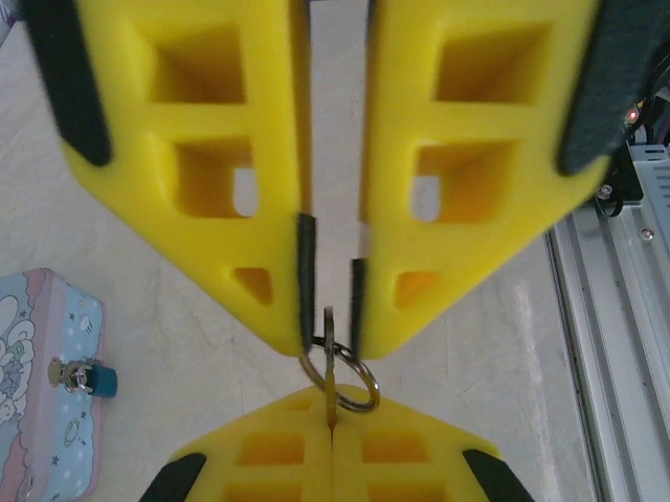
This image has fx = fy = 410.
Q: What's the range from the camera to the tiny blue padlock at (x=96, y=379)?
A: Roughly 33.7 cm from the viewpoint.
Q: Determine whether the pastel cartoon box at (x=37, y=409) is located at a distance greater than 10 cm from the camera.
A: yes
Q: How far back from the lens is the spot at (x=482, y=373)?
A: 33.0 cm or so.
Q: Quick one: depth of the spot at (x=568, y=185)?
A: 4.5 cm from the camera.
